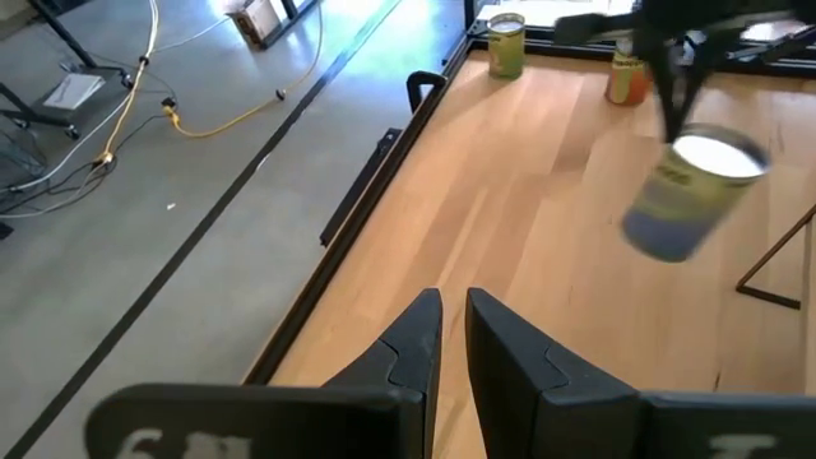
[INFO] the can @ x=715, y=161 relative to gripper: Right: 21 centimeters, up: 0 centimeters, forward: 21 centimeters
